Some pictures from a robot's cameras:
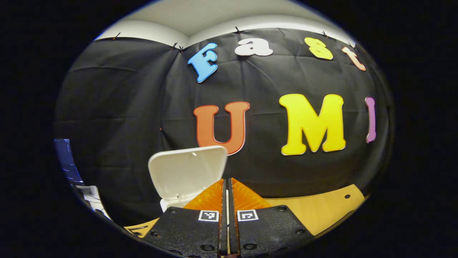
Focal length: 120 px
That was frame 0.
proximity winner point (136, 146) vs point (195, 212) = point (195, 212)
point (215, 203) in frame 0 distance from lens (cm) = 8.4
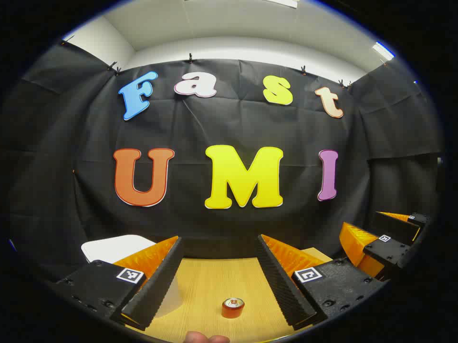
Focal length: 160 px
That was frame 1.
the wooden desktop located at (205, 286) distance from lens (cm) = 42.0
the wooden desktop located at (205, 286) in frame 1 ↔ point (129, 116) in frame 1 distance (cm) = 95.3
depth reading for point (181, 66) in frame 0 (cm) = 67.8
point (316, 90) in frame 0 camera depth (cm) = 37.6
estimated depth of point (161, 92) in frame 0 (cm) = 66.9
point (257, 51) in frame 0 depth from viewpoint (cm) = 49.8
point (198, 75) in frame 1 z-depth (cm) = 69.3
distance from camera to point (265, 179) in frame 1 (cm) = 61.7
